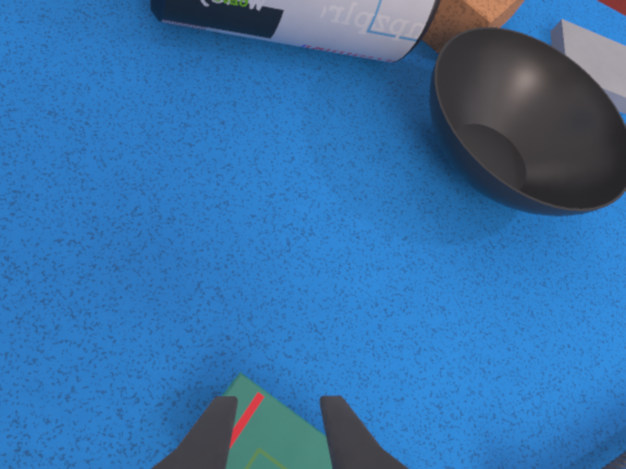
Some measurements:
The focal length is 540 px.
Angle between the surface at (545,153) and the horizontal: 41°
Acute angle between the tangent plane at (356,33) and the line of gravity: 5°
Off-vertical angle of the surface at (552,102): 39°
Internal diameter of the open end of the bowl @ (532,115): 10.0 centimetres
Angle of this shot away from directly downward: 35°
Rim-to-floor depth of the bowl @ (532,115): 3.5 centimetres
